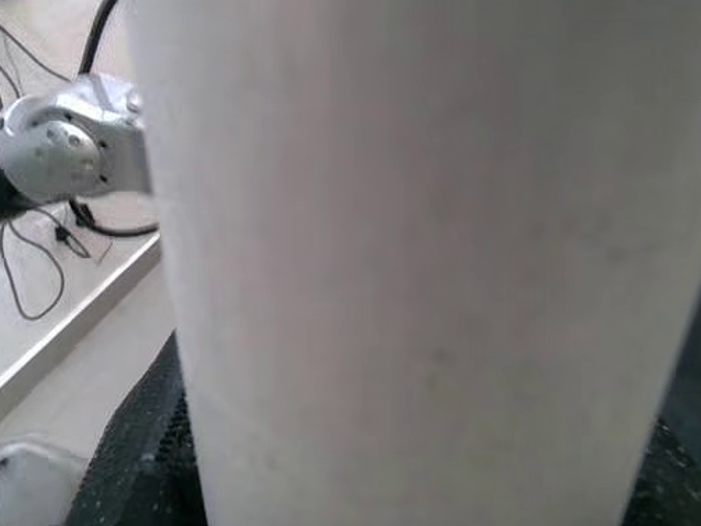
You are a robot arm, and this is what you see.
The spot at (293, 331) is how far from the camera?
It's about 5.4 cm away.
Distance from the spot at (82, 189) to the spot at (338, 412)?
I'd say 29.4 cm.
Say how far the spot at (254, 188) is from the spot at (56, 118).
Roughly 28.3 cm.
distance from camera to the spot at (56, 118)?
That's 28.2 cm.
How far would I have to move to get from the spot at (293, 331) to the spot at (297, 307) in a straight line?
About 0.3 cm.
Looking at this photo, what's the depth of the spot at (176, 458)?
6.4 cm or so.
